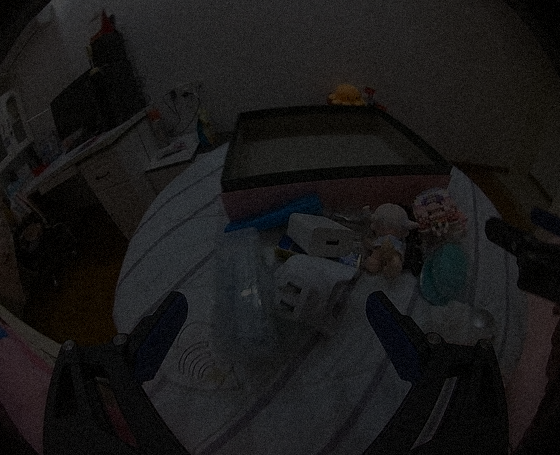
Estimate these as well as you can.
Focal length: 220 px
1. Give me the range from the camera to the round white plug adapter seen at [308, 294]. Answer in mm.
121 millimeters
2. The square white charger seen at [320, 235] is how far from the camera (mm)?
159 millimeters
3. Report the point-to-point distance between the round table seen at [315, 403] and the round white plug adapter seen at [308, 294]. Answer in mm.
82 millimeters
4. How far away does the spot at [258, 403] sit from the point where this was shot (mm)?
115 millimeters
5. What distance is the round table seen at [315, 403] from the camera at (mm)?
111 millimeters
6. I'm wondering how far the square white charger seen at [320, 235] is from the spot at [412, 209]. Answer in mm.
137 millimeters
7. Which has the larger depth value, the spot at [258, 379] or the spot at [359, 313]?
the spot at [359, 313]
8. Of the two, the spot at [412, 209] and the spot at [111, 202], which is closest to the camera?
the spot at [412, 209]
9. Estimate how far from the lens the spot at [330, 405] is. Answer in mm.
108 millimeters
